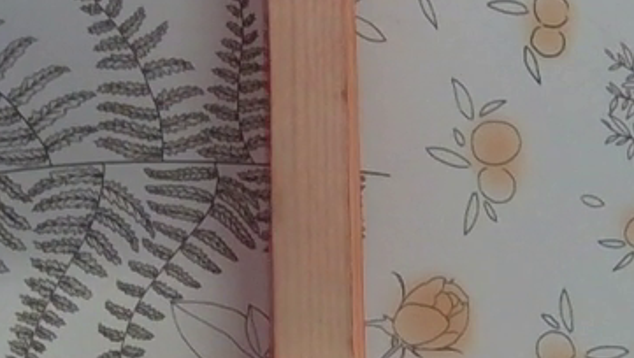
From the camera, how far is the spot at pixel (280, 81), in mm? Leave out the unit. 170
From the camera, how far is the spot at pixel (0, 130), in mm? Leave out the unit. 158
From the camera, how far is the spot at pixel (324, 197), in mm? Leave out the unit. 168
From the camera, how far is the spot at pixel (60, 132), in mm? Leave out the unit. 161
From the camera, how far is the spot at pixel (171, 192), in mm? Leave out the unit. 167
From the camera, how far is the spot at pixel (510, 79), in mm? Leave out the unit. 194
